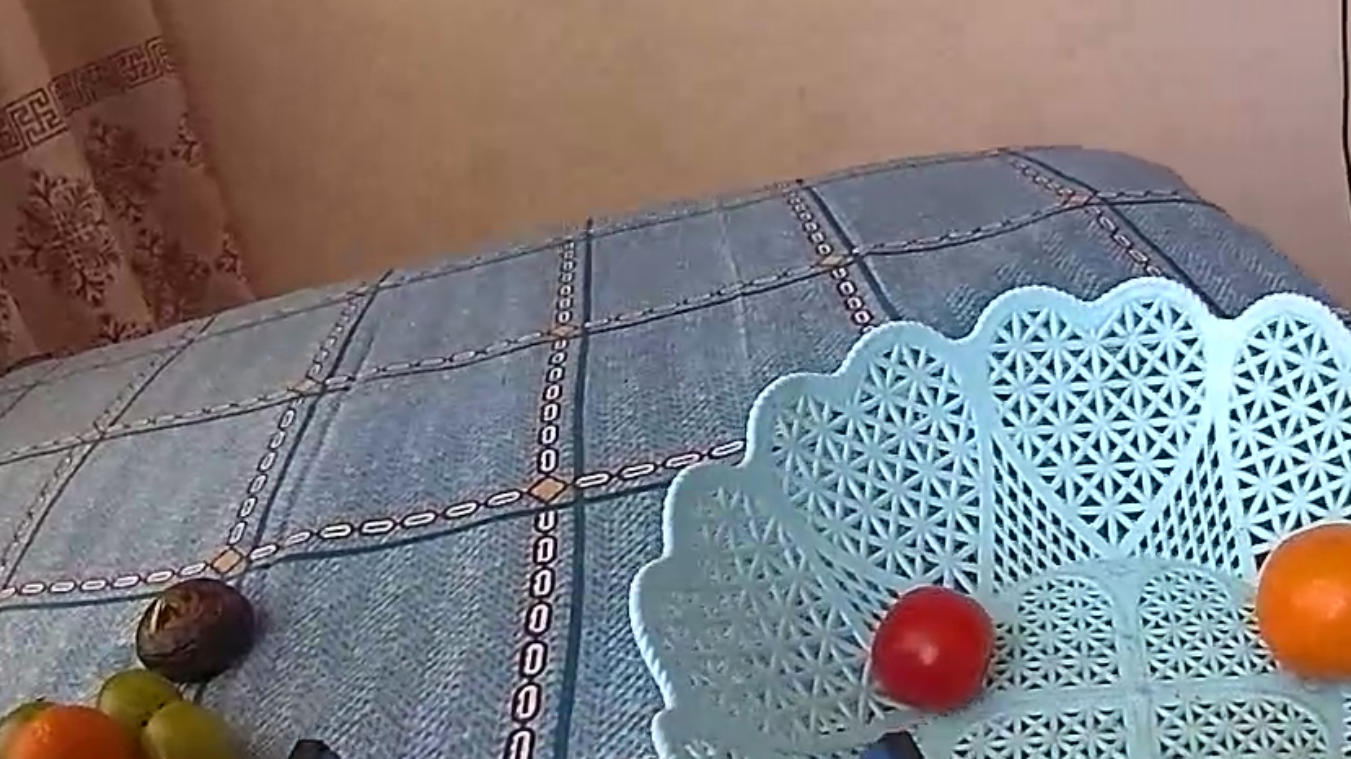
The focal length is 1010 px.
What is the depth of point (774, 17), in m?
1.050
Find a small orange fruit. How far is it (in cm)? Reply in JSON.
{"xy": [1342, 587], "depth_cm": 17.2}
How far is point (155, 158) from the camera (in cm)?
107.3
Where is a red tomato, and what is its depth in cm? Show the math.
Pixel: (934, 645)
Opposite edges: (916, 707), (946, 589)
Span in the image = sqrt((946 - 916)^2 + (707 - 589)^2) = 122 px
Real span ≈ 2.8 cm
Distance = focal length * real span / span in the image = 1010 * 2.8 / 122 = 23.2 cm
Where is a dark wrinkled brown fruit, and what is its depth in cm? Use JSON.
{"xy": [201, 624], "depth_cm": 30.2}
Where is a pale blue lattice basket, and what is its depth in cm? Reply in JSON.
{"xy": [1097, 469], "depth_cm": 25.7}
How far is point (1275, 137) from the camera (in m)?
1.062
